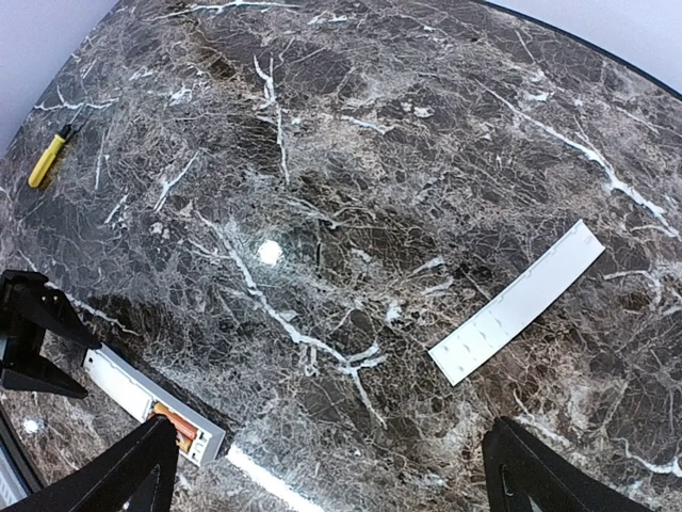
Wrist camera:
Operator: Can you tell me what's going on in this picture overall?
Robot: A dark, marble-patterned surface with pale veins holds a few scattered items: a small screwdriver, a narrow case with something orange inside, and a long white strip. A black two-pronged gripper reaches in from the left by the case, and two more dark fingertips show at the bottom edge.
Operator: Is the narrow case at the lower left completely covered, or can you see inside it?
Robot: It is partly open, with something orange and cylindrical showing inside.
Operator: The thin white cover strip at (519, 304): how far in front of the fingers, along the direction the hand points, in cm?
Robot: I'd say 12.5 cm.
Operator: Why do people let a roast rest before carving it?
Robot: Resting lets the juices settle back through the meat, so less runs out when it is cut.
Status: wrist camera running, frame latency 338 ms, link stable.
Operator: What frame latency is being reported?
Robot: 338 ms
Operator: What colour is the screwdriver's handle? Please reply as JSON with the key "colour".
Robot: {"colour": "yellow"}
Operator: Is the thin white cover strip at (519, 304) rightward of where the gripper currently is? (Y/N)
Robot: Y.
